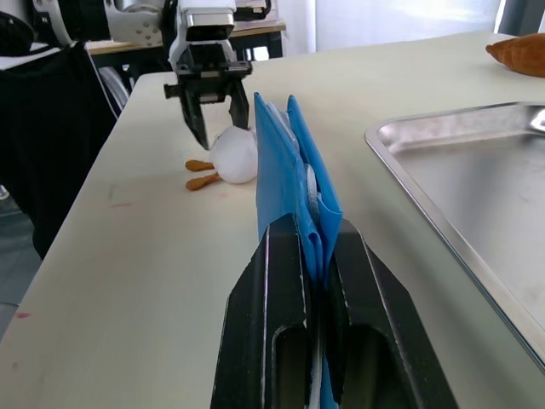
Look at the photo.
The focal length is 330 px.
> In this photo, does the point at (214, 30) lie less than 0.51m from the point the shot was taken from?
Yes.
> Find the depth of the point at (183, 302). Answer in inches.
Approx. 7.7in.
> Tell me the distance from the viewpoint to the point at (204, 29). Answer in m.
Approx. 0.294m.
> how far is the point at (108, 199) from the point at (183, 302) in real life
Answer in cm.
Approx. 16.0cm.
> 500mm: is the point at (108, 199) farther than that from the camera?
No.
